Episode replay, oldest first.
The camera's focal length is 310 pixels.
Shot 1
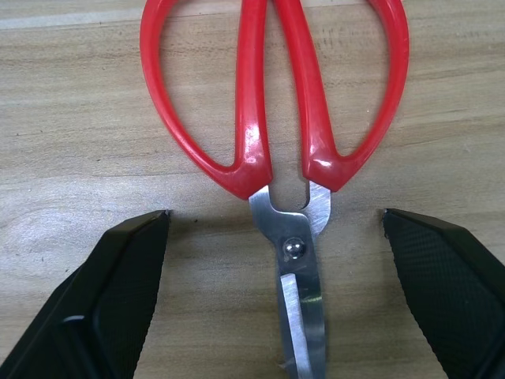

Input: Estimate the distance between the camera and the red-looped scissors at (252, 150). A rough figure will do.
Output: approx. 4 in
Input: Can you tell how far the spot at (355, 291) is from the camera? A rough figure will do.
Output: approx. 4 in
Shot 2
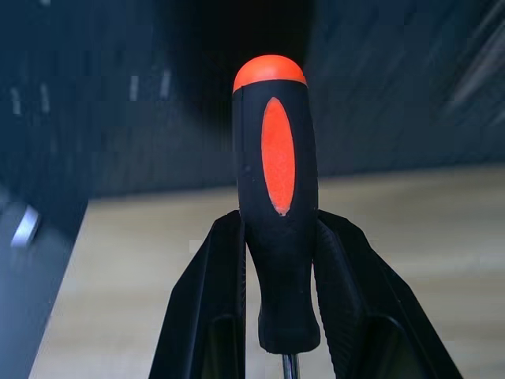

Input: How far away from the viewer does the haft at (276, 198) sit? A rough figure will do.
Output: approx. 3 in
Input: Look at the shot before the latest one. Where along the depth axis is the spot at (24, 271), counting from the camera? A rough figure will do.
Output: approx. 4 in
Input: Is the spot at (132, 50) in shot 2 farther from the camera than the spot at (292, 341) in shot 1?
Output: yes
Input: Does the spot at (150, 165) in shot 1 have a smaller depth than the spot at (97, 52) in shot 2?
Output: yes
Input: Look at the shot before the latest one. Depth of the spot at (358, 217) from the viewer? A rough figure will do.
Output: approx. 4 in
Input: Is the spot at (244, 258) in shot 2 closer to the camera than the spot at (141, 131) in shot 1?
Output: yes
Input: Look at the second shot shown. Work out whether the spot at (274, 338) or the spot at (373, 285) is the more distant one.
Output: the spot at (274, 338)
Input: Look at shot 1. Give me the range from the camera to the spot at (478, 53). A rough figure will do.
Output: approx. 4 in
